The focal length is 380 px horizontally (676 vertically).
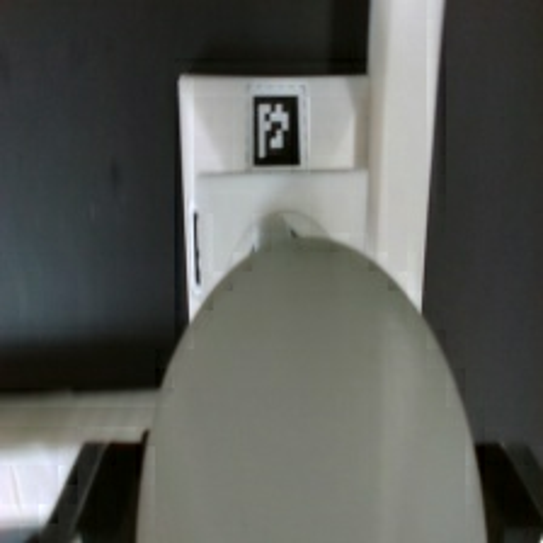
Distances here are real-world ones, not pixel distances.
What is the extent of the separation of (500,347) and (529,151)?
59 mm

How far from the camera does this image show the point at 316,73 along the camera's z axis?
180 mm

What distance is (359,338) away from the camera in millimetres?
72

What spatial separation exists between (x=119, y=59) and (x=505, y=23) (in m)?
0.179

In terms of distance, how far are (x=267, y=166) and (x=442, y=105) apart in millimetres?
88

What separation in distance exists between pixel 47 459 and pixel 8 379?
4.5cm

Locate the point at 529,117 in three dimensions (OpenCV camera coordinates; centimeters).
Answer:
(12.4, -4.1, 18.7)

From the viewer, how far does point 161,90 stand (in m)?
0.179

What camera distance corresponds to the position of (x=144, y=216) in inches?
7.42

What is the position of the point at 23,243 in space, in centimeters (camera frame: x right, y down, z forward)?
(-12.4, -0.7, 18.9)

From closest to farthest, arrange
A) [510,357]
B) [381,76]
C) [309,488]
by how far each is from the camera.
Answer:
[309,488]
[381,76]
[510,357]

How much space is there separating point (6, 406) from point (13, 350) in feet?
0.054

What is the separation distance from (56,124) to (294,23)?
114 millimetres

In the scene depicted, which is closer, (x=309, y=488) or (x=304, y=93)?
(x=309, y=488)

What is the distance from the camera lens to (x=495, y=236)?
196mm

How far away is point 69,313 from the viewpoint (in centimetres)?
19.6

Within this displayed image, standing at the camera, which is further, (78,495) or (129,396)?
(129,396)

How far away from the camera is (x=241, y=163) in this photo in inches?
6.42

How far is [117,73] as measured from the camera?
177 mm

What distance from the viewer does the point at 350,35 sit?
177mm

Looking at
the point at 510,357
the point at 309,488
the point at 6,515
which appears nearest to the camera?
the point at 309,488

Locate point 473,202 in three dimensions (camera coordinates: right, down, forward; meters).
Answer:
(0.099, -0.018, 0.193)

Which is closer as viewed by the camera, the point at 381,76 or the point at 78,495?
the point at 78,495
